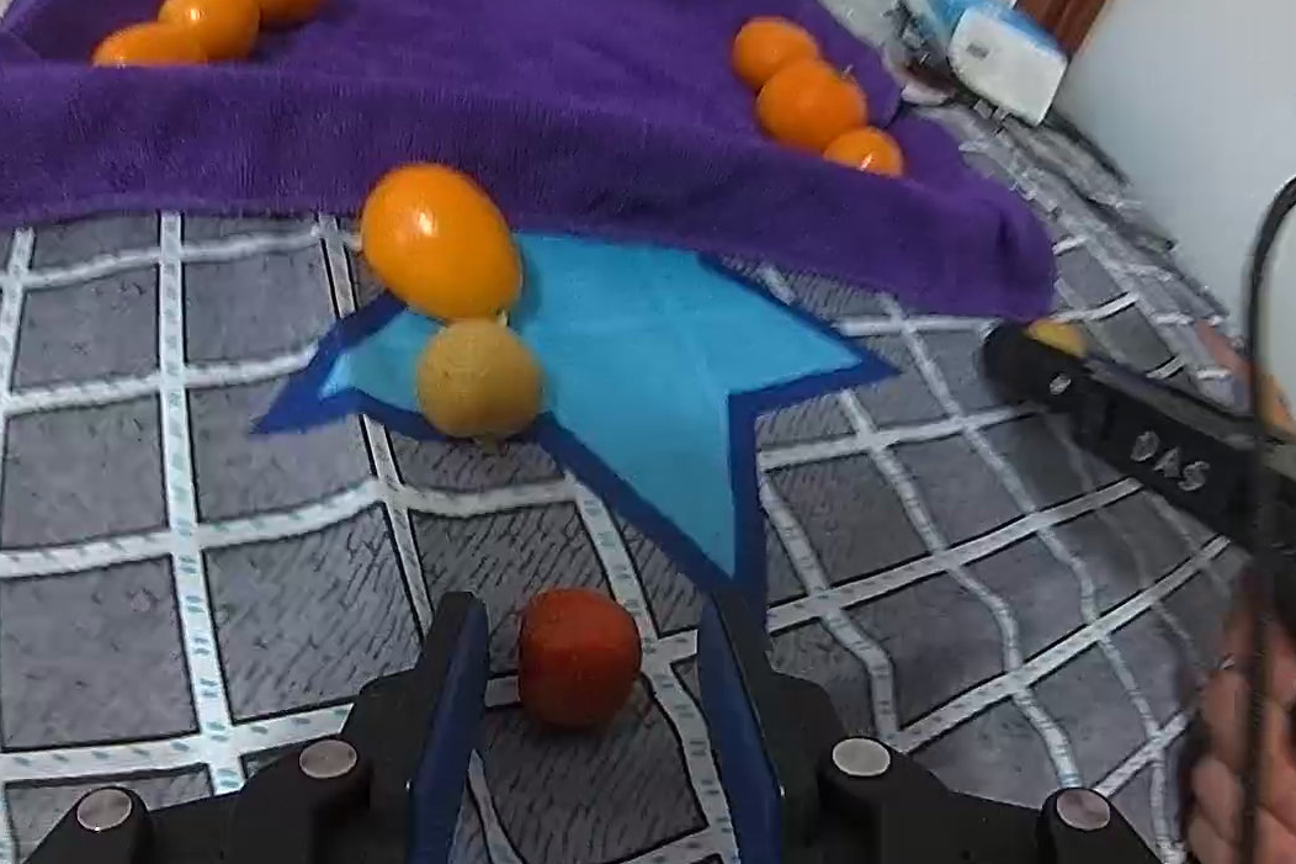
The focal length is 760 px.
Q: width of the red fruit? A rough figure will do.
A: 20 millimeters
